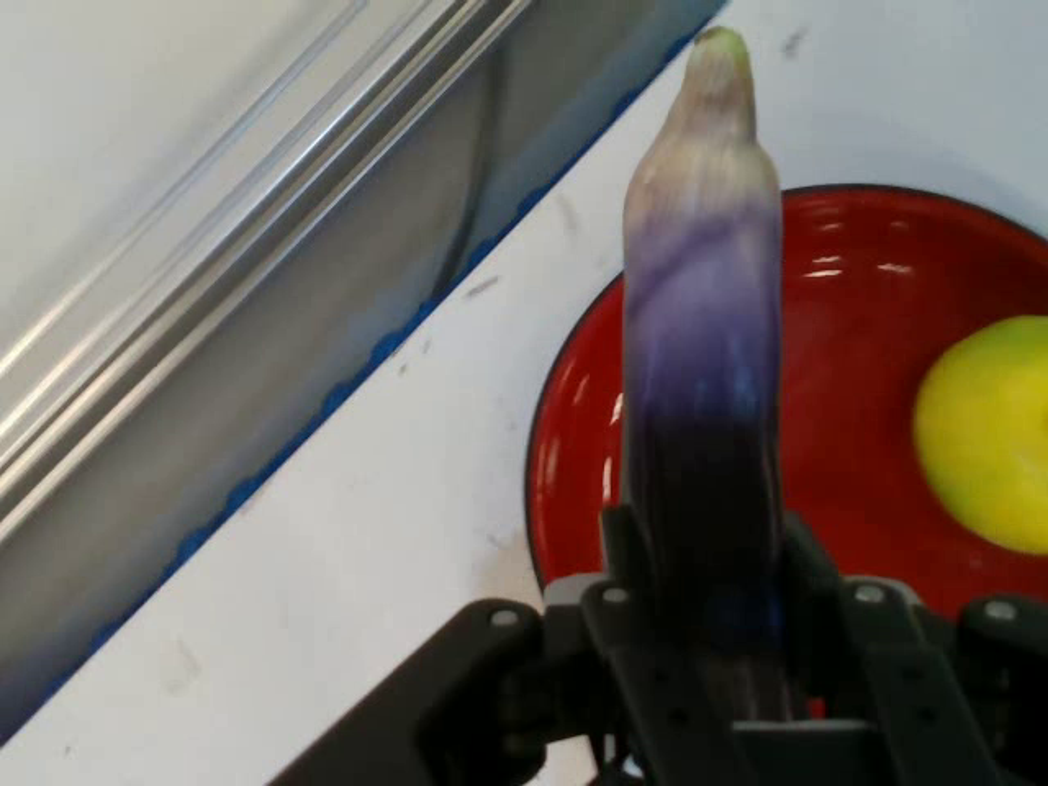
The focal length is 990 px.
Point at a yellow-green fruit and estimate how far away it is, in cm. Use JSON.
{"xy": [980, 416], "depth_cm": 33.7}
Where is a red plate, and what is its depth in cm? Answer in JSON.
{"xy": [893, 271], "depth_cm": 41.5}
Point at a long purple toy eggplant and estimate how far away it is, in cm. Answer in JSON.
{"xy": [704, 200], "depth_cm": 15.3}
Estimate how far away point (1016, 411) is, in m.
0.328
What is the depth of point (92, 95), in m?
0.459
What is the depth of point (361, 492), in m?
0.473
